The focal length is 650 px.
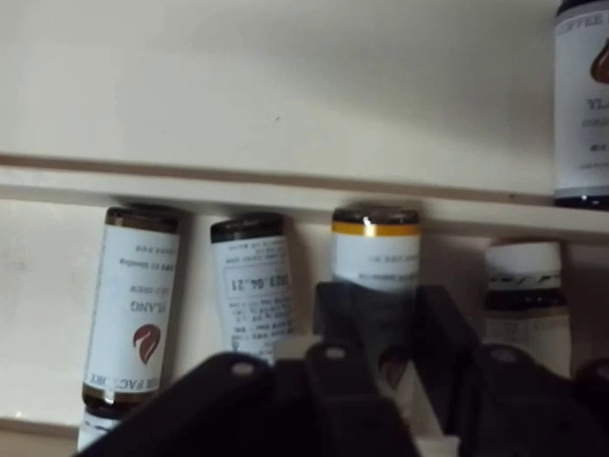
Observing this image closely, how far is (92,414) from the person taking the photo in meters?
0.19

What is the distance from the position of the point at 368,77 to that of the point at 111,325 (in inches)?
4.46

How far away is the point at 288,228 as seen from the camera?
0.21 meters

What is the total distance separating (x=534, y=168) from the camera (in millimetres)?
213

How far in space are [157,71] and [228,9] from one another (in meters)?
0.03

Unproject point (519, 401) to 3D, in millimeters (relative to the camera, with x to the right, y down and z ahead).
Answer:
(35, 28, 106)

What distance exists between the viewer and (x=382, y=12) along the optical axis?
214 mm

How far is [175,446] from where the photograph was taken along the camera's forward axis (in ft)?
0.32

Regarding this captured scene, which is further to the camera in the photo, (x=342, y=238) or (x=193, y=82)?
(x=193, y=82)

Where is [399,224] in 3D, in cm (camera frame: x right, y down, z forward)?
(2.4, -0.1, 16.4)

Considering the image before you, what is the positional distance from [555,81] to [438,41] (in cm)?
3.8

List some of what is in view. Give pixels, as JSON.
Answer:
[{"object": "yellow band", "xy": [376, 230]}]

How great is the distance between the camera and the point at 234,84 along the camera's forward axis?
21.5cm

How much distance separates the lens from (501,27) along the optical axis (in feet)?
0.70

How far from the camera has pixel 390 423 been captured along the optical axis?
3.84 inches

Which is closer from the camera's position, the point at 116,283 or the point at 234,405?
the point at 234,405

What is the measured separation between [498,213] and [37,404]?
162 millimetres

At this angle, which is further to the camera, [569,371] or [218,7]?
[218,7]
